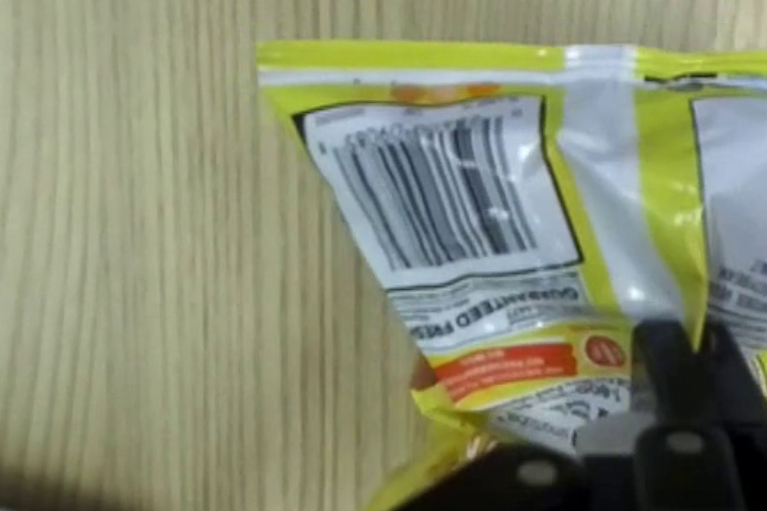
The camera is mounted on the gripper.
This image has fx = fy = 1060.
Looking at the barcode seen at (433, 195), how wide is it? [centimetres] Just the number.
2.5
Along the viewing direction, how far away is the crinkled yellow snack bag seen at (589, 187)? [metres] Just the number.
0.158
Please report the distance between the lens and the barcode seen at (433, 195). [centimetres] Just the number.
16.1
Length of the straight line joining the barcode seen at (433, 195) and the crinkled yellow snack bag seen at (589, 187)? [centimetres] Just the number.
2.4
